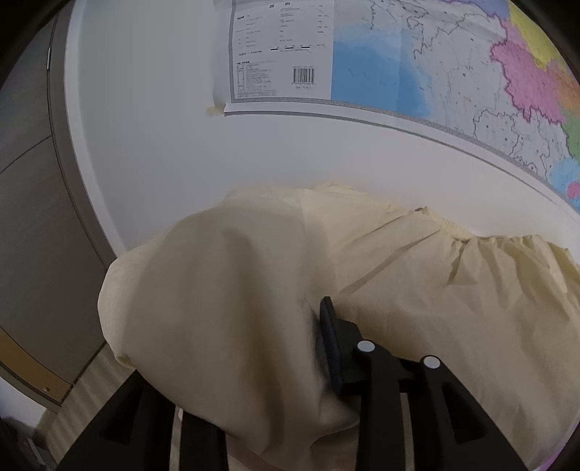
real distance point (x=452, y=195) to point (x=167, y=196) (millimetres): 527
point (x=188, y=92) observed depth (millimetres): 270
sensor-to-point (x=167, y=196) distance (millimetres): 442
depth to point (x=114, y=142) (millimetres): 411
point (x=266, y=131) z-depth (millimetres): 274
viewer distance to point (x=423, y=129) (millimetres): 194
